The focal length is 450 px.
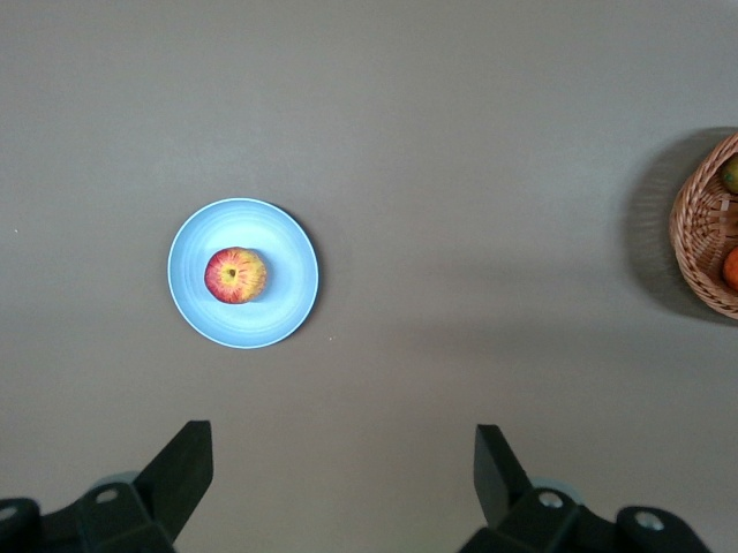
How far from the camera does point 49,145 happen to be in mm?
588

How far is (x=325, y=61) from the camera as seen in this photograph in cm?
56.5

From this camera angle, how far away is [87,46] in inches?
22.40

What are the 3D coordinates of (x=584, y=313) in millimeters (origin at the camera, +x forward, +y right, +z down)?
(608, 289, 44)

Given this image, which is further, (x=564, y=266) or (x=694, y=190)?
(x=564, y=266)

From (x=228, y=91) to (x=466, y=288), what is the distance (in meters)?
0.405

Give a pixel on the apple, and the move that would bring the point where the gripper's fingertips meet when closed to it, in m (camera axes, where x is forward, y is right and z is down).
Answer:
(235, 275), offset (0.382, -0.157, -0.069)

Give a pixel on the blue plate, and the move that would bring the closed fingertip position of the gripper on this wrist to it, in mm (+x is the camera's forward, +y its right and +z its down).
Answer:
(288, 289), offset (440, -103, -51)

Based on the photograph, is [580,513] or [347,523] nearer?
[580,513]

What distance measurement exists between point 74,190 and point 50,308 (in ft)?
0.557

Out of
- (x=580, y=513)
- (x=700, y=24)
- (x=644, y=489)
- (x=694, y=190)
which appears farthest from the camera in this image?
(x=644, y=489)

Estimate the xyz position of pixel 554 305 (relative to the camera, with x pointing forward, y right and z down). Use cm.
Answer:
(60.7, 24.7, 3.3)

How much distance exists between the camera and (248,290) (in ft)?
1.799

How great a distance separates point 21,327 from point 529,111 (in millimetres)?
756

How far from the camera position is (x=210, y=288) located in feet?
1.810

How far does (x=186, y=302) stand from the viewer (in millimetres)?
601

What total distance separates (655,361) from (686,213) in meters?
0.213

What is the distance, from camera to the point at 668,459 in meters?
0.632

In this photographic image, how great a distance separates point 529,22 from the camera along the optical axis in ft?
1.816
